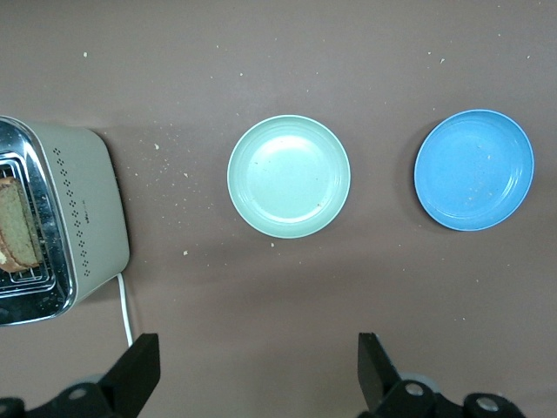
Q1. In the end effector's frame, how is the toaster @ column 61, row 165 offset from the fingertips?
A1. 26.1 cm left, then 9.9 cm up, then 25.6 cm forward

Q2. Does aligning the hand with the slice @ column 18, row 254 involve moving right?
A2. No

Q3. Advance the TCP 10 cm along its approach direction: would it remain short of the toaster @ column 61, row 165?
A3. Yes

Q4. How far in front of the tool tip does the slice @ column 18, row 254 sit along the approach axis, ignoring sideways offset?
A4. Approximately 20.6 cm

